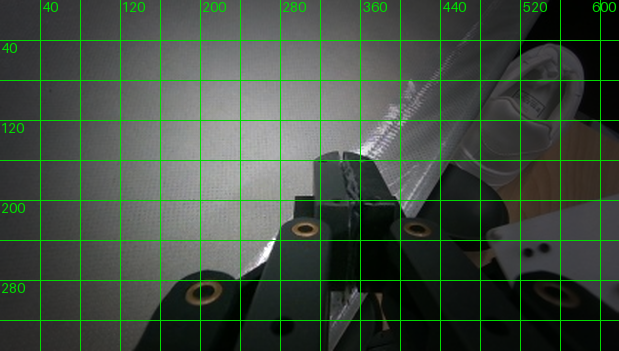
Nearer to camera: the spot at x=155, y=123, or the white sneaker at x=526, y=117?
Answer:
The spot at x=155, y=123.
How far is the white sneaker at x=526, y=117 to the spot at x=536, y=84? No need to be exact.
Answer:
11 centimetres.
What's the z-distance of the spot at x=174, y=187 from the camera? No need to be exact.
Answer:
17 centimetres.
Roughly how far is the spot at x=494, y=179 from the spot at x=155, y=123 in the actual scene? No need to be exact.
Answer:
32 centimetres.
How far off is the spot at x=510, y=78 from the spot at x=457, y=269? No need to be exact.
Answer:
36 centimetres.
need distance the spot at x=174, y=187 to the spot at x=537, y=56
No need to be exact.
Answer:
39 centimetres.
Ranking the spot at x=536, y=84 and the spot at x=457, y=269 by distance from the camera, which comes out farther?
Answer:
The spot at x=536, y=84.
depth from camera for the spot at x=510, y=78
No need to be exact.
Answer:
34 centimetres.
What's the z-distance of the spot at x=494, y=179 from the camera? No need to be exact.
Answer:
33 centimetres.
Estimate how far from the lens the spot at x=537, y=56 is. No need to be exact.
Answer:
34 centimetres.
